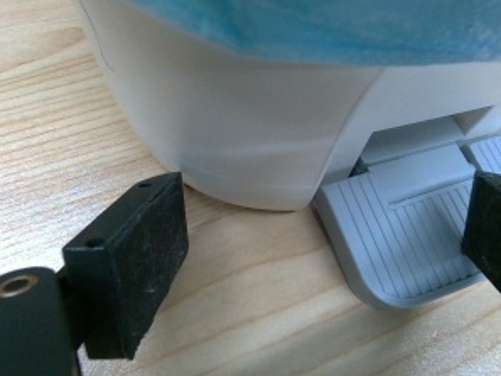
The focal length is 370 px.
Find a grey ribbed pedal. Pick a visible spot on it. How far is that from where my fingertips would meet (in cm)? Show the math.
Where the fingertips would meet: pixel (319, 198), depth ≈ 11.4 cm
Grey ribbed pedal: pixel (397, 235), depth ≈ 10.2 cm
Ahead = object depth - fingertip depth = 10.2 - 11.4 = -1.2 cm
Right of the fingertips ≈ 2.1 cm
Down from the fingertips ≈ 1.0 cm
Distance = √(ahead² + right² + down²) = √((-1.2)² + 2.1² + 1.0²) = 2.6 cm
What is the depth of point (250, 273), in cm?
10.3
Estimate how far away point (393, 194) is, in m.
0.11
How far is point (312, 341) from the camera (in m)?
0.10
